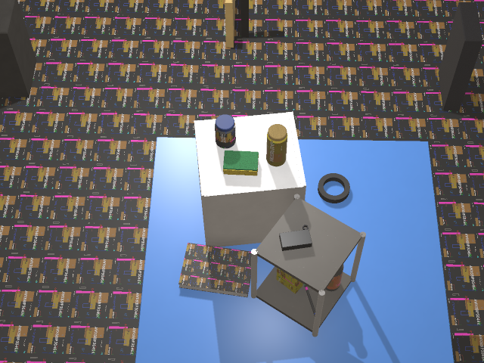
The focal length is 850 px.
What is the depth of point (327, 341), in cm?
271.1
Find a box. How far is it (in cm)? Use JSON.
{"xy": [295, 240], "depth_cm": 253.5}
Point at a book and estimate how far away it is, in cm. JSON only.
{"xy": [216, 270], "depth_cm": 282.1}
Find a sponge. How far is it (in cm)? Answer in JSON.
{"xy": [240, 162], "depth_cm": 264.3}
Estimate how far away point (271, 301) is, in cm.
277.2
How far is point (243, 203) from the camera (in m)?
2.675
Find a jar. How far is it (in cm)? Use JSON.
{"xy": [224, 131], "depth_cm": 264.0}
